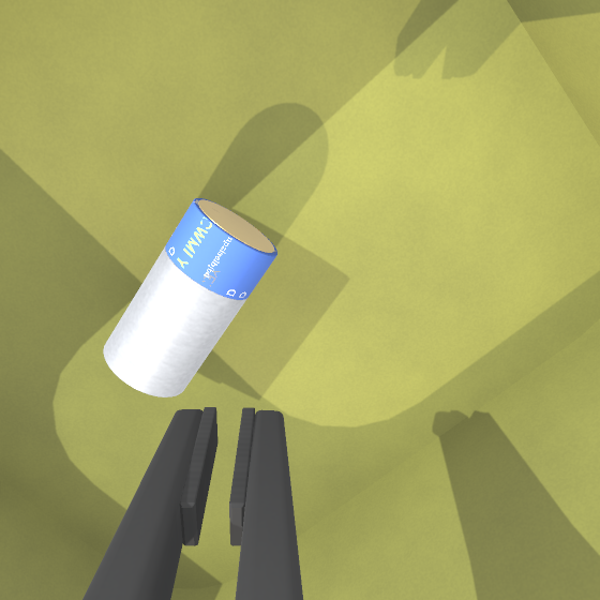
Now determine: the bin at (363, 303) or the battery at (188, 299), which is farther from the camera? Looks like the bin.
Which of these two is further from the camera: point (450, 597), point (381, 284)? I think point (381, 284).
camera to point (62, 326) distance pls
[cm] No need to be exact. That's 16 cm.
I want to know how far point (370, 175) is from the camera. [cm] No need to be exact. About 14 cm from the camera.
